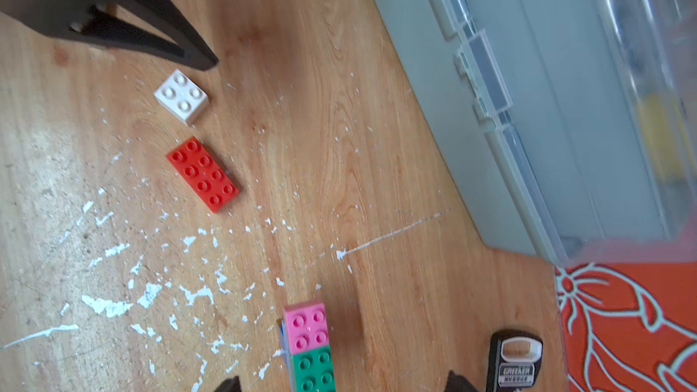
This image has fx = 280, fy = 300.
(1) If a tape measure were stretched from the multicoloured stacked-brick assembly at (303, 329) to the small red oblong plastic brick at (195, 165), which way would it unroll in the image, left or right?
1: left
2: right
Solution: 1
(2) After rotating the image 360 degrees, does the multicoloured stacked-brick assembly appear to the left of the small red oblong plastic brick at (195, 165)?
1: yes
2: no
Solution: 2
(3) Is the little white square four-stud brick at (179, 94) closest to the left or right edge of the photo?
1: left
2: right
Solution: 1
